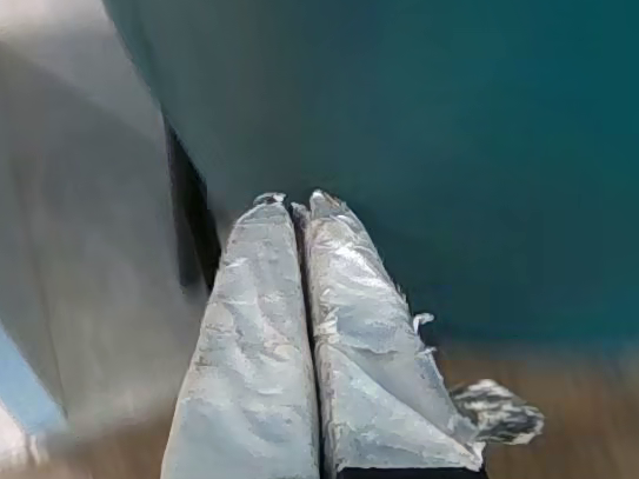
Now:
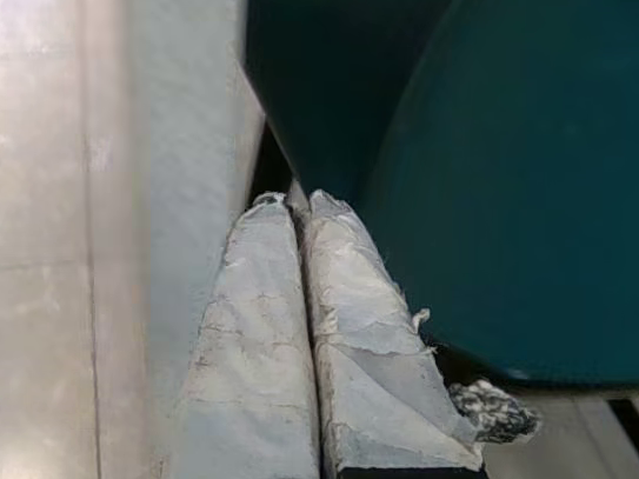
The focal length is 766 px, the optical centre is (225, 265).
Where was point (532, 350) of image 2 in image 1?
moved
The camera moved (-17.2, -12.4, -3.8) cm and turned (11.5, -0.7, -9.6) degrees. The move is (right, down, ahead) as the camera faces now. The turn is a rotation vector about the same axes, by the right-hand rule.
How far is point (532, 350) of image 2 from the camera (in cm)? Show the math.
In image 1: it moved, so can't triangulate
Depth by eye: about 32.3 cm
